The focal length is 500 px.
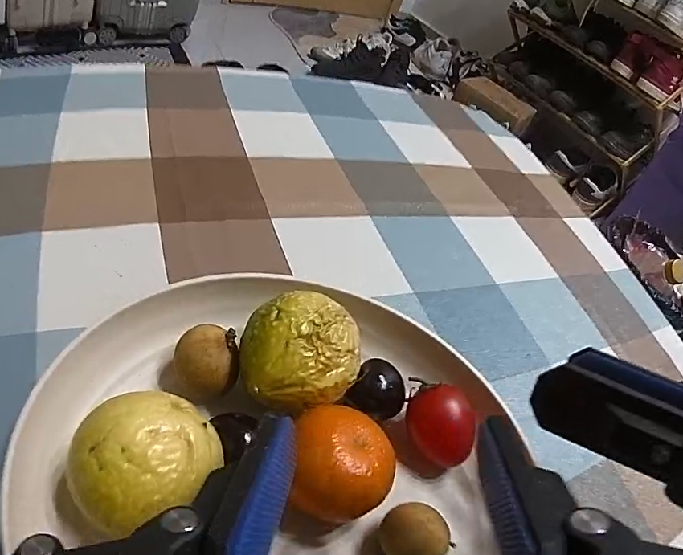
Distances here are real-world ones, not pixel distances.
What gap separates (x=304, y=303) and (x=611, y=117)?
1536 mm

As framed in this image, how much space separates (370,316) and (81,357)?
124 millimetres

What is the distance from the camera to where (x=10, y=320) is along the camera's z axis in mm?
188

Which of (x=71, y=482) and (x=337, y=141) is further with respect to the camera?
(x=337, y=141)

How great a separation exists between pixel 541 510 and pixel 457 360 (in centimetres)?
13.3

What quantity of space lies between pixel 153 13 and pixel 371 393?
1.58 m

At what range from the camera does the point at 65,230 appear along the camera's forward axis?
0.23m

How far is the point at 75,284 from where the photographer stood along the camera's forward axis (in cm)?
21.3

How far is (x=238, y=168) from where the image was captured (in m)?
0.31

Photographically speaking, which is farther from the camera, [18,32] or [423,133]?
[18,32]

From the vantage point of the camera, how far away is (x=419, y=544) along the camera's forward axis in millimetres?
150

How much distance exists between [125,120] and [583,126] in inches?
56.27

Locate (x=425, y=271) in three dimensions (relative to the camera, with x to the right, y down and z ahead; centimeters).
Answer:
(5.0, -0.4, 29.4)

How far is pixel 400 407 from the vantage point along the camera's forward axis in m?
0.20

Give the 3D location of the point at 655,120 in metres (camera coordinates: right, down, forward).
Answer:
(0.907, -0.477, 1.188)

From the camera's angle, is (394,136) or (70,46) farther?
(70,46)

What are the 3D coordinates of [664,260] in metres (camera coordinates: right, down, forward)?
(0.527, -0.033, 0.687)

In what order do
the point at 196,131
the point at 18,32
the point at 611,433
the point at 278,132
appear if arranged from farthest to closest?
the point at 18,32
the point at 278,132
the point at 196,131
the point at 611,433

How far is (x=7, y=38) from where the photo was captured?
114.2 cm

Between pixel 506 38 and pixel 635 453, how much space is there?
213.8cm

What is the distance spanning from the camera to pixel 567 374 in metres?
0.12

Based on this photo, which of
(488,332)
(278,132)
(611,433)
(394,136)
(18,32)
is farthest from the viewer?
(18,32)

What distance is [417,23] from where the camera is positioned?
2.08 metres
